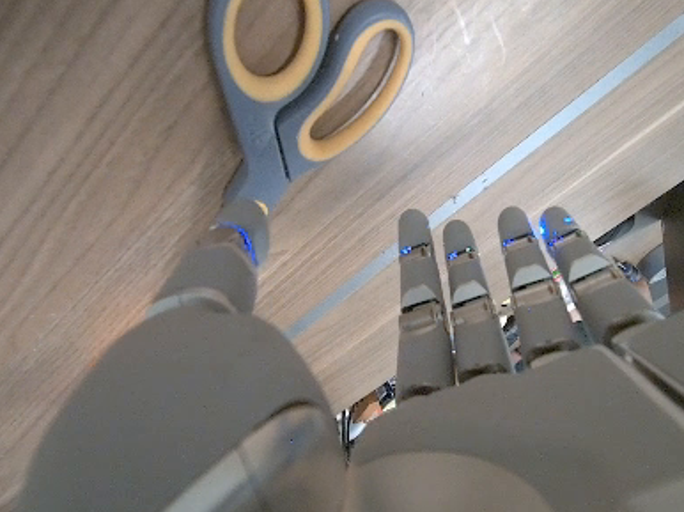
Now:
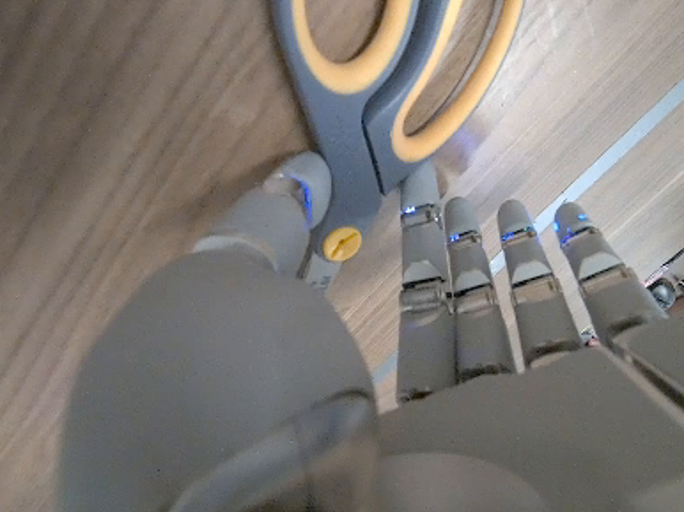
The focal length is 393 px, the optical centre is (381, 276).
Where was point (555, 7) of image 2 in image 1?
[465, 21]
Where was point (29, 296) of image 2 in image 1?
[7, 209]
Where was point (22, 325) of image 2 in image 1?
[0, 232]
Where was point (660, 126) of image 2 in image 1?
[571, 125]
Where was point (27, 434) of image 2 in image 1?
[0, 325]
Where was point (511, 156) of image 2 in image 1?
[433, 137]
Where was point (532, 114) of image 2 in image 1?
[450, 104]
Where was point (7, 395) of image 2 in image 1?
out of view
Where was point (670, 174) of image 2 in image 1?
[586, 167]
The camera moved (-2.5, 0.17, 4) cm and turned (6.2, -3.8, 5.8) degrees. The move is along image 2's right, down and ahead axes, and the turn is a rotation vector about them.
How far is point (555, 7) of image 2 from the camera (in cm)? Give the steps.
Match in image 1: (465, 21)
Lens distortion: small, but non-square pixels can throw off triangulation
Depth by eye ≈ 15.0 cm
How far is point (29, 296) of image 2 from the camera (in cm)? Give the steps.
Match in image 1: (7, 209)
Lens distortion: small
Without the rotation = (7, 209) rotated by (-6.2, 3.8, -5.8) degrees = (54, 289)
Disparity in x = 54 - 29 = 25 px
Pixels from centre = 54 - 381 = -327 px
Depth = (focal length × move right - pixels from centre × move ahead) / disparity = (393 × (-2.5) - (-327) × 4) / 25 = (-982.5 - (-1308)) / 25 = 325.5 / 25 = 13.0 cm
